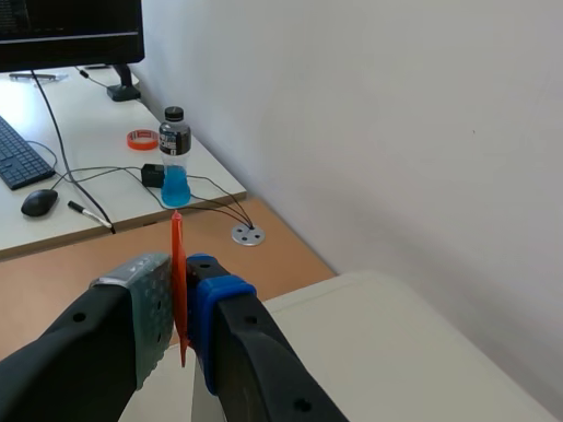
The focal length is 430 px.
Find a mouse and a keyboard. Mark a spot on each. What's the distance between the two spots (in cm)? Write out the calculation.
Mouse: at (39, 202), depth: about 96.0 cm
Keyboard: at (20, 166), depth: about 108.7 cm
Difference in the image plane: about 15.2 cm
Depth difference = 108.7 - 96.0 = 12.7 cm
Total distance = sqrt(difference in the image plane^2 + depth difference^2) = sqrt(15.2^2 + 12.7^2) = 19.8 cm
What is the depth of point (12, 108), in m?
1.37
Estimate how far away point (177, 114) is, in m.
0.89
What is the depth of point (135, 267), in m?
0.11
